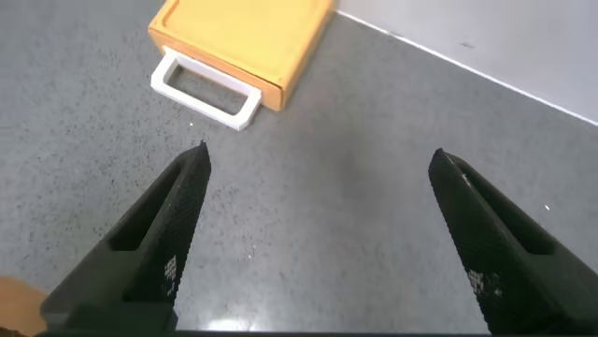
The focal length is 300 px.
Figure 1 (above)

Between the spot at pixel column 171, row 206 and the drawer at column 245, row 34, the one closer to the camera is the spot at pixel column 171, row 206.
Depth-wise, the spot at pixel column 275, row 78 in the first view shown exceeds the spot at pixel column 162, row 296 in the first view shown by thirty centimetres.
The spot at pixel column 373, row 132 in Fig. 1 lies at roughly forty-five centimetres from the camera.
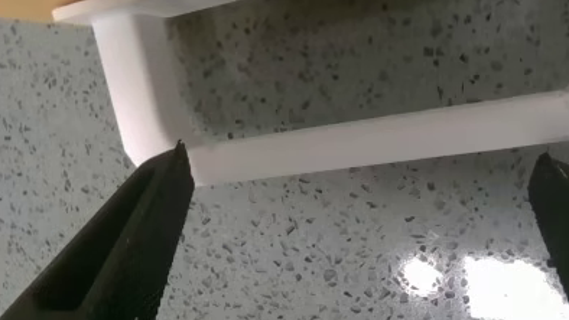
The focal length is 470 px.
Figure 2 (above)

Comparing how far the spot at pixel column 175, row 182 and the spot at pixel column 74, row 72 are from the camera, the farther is the spot at pixel column 74, row 72.
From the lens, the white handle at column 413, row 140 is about twelve centimetres away.
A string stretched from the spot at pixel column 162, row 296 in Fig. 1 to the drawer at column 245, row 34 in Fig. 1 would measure thirty-eight centimetres.
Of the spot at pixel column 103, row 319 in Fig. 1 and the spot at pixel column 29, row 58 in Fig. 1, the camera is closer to the spot at pixel column 103, row 319 in Fig. 1.
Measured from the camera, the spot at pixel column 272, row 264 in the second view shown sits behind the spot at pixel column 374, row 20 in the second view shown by three centimetres.
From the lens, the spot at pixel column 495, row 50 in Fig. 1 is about forty-four centimetres away.
